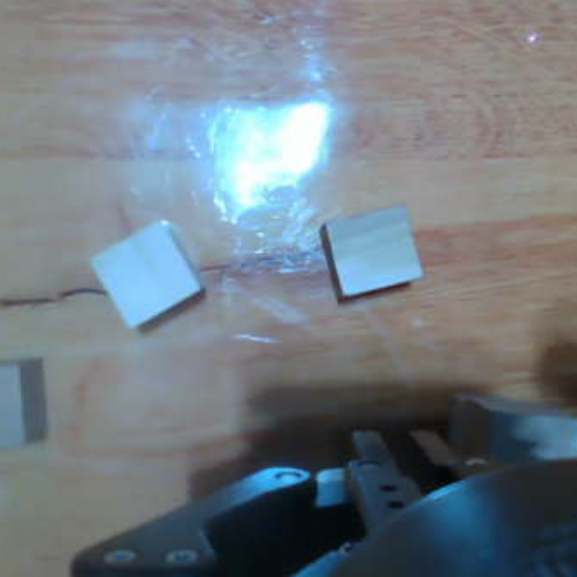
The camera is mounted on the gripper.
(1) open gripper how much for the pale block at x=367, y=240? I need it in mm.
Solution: 31 millimeters
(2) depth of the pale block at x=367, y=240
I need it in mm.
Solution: 282 millimeters
